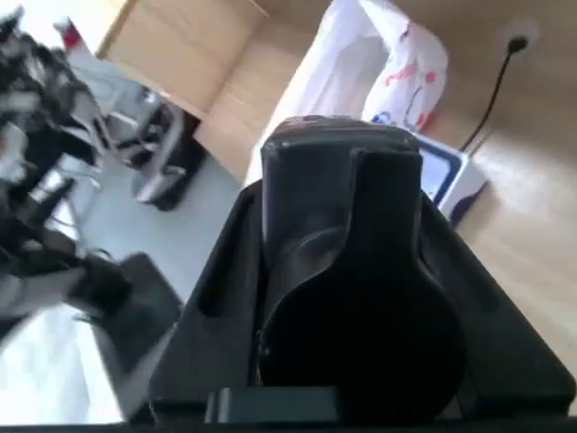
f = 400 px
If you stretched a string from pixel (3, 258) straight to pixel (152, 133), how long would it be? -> My estimate is 171.7cm.
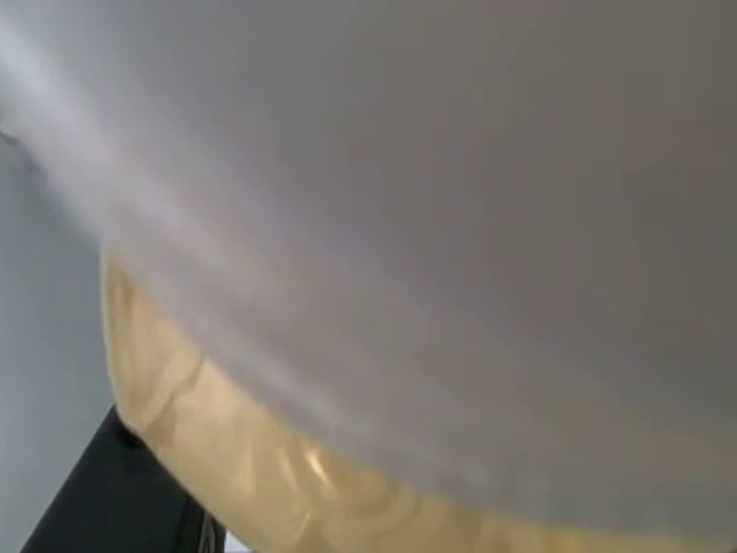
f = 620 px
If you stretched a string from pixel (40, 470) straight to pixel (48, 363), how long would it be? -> My estimate is 24.6cm.
